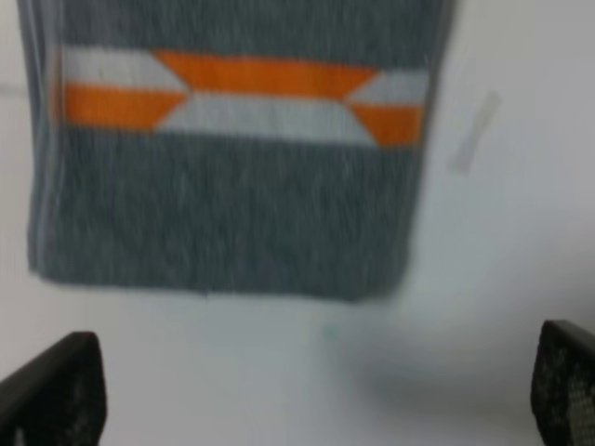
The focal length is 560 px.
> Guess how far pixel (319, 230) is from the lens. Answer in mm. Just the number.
269
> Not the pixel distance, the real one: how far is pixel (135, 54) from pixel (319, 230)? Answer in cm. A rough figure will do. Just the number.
11
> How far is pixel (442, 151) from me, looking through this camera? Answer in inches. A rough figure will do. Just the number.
11
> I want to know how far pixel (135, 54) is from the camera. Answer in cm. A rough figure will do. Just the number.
24
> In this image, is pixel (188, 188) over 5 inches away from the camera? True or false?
true
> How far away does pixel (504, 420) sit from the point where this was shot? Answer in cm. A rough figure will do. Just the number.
31
